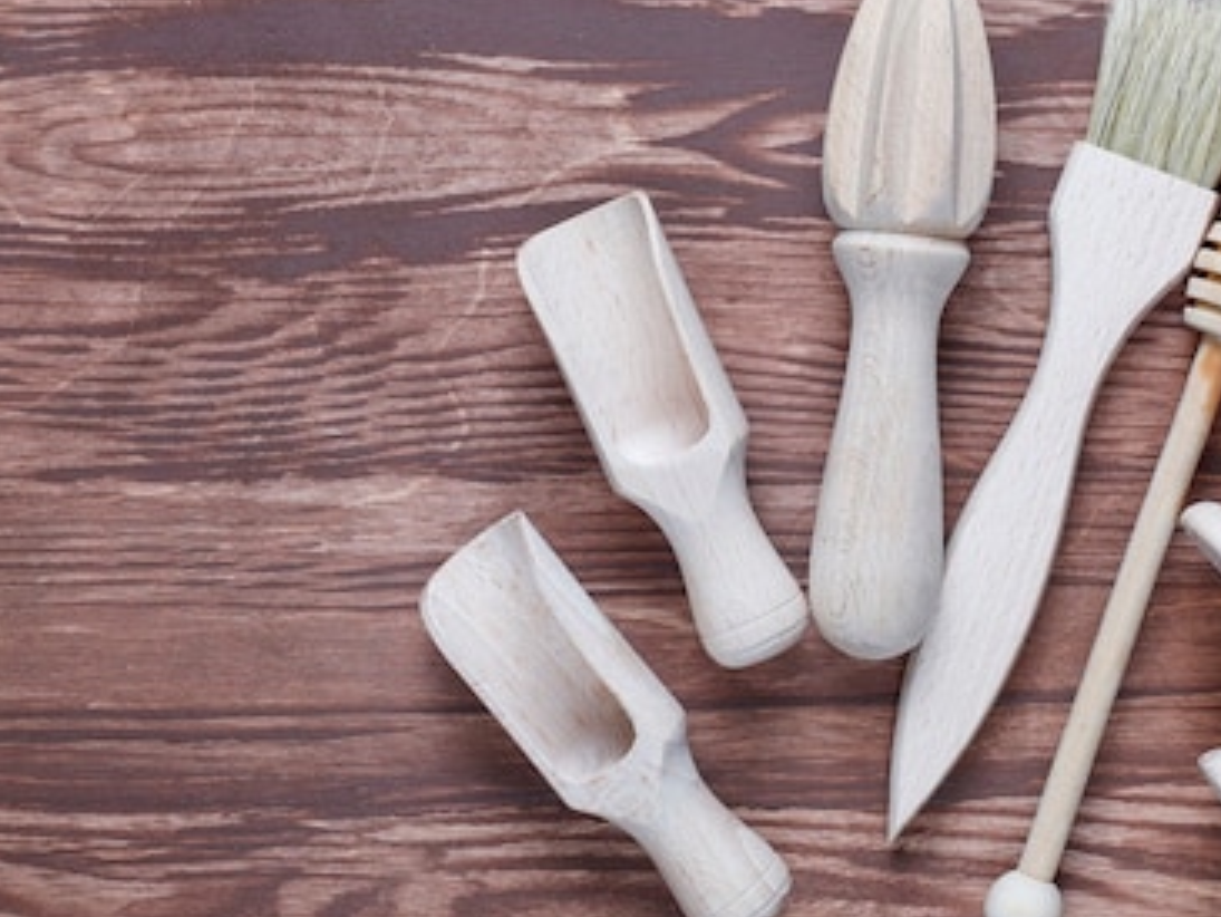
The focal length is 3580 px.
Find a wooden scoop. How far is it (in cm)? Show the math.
Pixel: (664, 416)
Endpoints: (577, 215), (767, 657)
Apparent size = √((767 − 577)² + (657 − 215)²) = 481 px
Actual size ≈ 11.5 cm
Distance from the camera = focal length × actual size / apparent size = 3580 × 11.5 / 481 = 85.6 cm
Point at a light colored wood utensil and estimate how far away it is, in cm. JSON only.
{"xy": [1092, 312], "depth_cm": 86.9}
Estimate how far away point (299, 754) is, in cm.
88.4
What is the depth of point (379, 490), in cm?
88.3
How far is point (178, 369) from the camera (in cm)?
88.4
